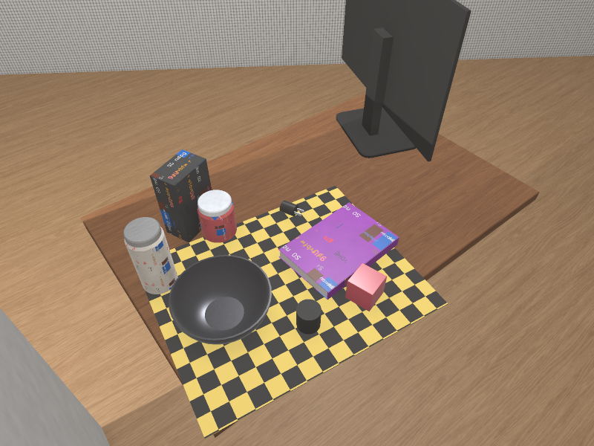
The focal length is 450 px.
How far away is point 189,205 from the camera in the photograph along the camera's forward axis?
36.26 inches

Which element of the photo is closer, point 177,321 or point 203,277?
point 177,321

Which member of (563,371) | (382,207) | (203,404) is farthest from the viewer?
(563,371)

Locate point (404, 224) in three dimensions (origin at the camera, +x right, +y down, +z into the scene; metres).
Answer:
(0.242, 0.004, 1.008)

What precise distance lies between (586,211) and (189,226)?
223.4 cm

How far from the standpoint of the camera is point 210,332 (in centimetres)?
80.8

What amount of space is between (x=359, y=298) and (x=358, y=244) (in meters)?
0.133

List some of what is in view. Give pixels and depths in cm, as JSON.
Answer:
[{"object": "jar", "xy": [217, 216], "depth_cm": 91.1}, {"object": "block", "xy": [365, 287], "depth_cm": 82.0}, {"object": "bowl", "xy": [220, 299], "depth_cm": 86.1}, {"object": "monitor", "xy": [401, 71], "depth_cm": 104.4}]

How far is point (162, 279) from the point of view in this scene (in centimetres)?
84.4

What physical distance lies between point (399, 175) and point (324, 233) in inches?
11.87

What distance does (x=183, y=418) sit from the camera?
5.264ft

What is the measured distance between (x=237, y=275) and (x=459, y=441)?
3.812 ft

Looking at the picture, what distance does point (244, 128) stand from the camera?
113.29 inches

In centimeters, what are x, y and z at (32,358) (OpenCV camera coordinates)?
(-64.1, 32.8, 108.5)

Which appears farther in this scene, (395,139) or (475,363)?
(475,363)

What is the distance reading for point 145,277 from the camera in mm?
831

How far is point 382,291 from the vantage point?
0.861m

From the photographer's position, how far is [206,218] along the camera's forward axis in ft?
2.993
